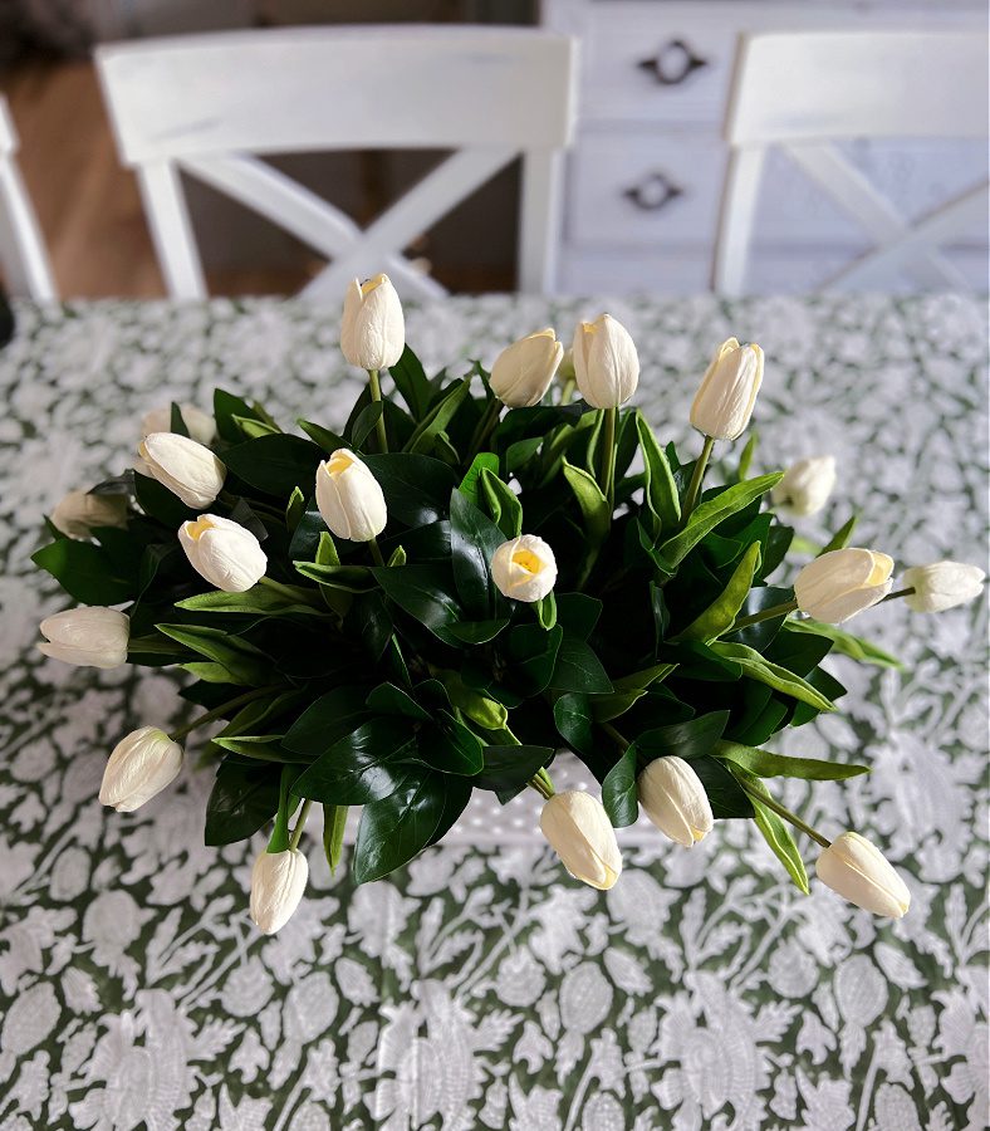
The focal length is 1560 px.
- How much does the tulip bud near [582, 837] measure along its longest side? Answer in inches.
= 2.4
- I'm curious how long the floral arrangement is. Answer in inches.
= 22.1
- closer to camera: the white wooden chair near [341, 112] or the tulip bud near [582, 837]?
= tulip bud
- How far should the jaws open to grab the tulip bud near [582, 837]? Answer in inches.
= 1.4
